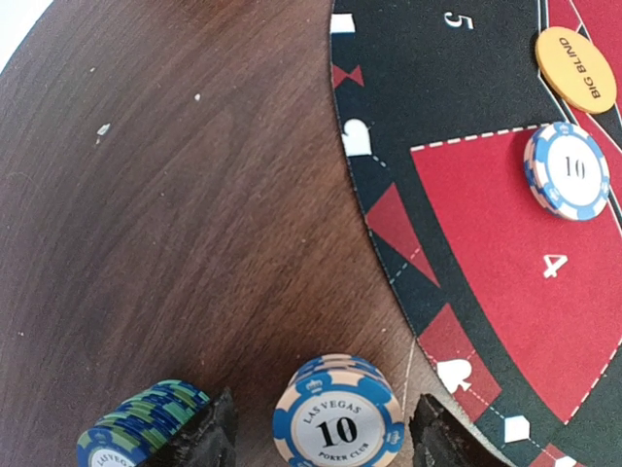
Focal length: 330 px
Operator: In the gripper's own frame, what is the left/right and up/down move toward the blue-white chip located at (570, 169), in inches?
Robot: 3.7 inches to the right and 2.8 inches up.
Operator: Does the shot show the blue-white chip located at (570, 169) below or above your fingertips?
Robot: Above.
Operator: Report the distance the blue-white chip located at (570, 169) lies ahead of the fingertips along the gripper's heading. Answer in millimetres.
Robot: Approx. 39 millimetres.
